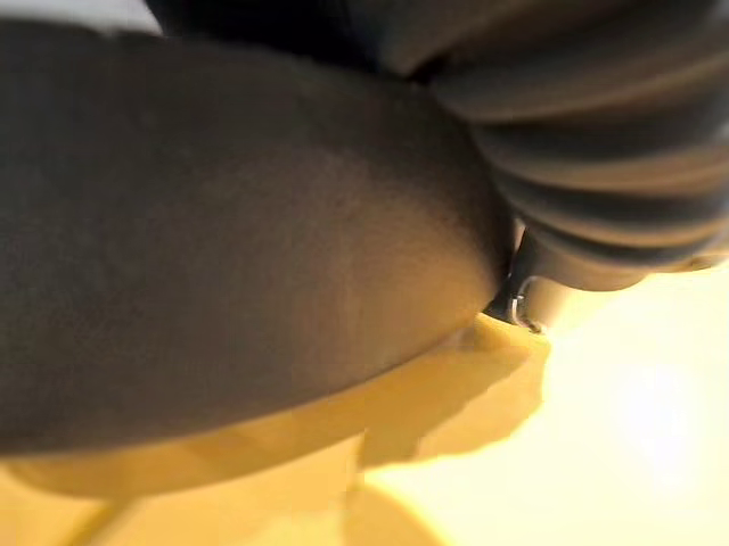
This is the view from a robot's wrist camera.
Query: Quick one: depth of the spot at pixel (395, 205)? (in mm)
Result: 78 millimeters.
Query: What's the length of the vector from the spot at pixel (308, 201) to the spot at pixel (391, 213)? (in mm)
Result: It comes to 20 millimeters.
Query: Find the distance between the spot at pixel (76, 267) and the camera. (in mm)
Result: The spot at pixel (76, 267) sits about 63 millimeters away.
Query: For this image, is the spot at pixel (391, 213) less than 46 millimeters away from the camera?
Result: no
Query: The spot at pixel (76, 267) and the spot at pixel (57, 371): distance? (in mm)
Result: 23 millimeters or so.
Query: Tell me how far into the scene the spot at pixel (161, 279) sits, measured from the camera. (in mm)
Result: I'd estimate 69 millimeters.
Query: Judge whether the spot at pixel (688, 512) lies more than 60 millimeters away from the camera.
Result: yes
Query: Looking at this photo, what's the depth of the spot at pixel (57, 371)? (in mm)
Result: Looks like 69 millimeters.
